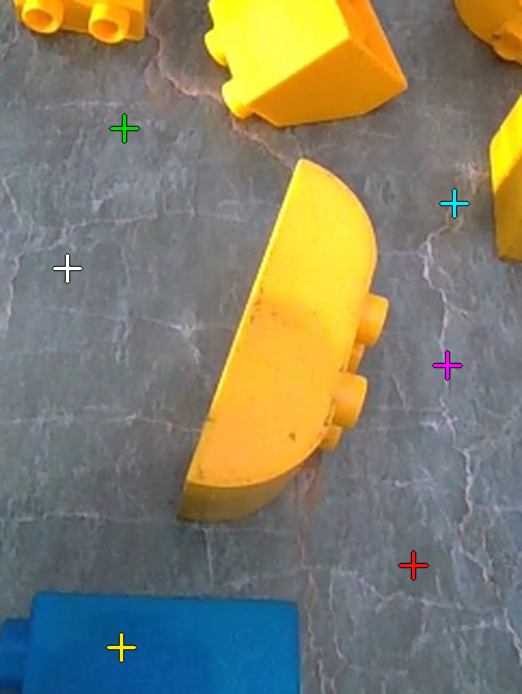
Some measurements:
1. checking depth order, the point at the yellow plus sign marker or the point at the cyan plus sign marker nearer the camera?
The point at the yellow plus sign marker.
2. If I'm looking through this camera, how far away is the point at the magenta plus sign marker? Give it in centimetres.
18.1 cm.
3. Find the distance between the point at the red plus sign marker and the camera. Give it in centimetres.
16.5 cm.
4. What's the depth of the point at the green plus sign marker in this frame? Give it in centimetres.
19.0 cm.
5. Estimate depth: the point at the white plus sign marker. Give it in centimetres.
17.6 cm.
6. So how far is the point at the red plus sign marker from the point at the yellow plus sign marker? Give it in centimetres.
6.3 cm.
